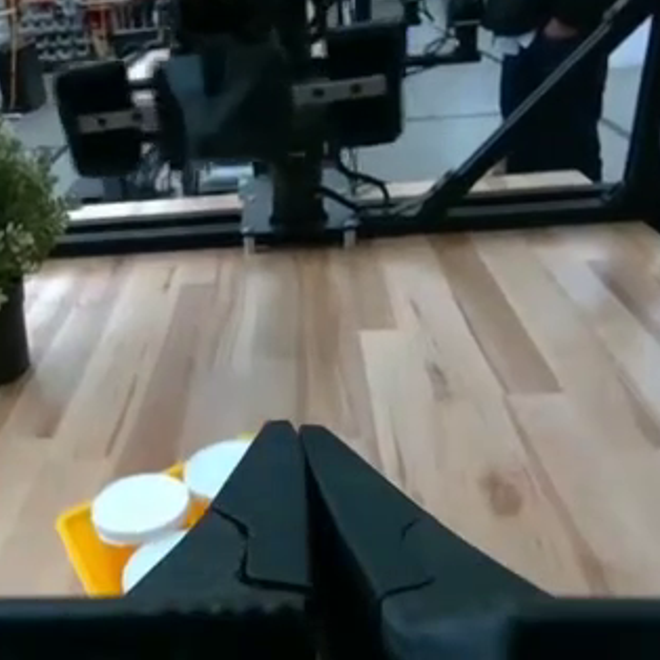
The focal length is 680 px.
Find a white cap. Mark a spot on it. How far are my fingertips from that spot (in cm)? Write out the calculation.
Where the fingertips would meet: at (305, 463), depth ~ 11.0 cm
White cap: at (141, 505), depth ~ 30.2 cm
Ahead = object depth - fingertip depth = 30.2 - 11.0 = 19.2 cm
Right of the fingertips ~ -5.4 cm
Down from the fingertips ~ 5.2 cm
Distance = sqrt(ahead**2 + right**2 + down**2) = sqrt(19.2**2 + (-5.4)**2 + 5.2**2) = 20.6 cm
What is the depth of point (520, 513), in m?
0.368
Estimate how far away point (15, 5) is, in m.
4.242
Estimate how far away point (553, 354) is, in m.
0.500
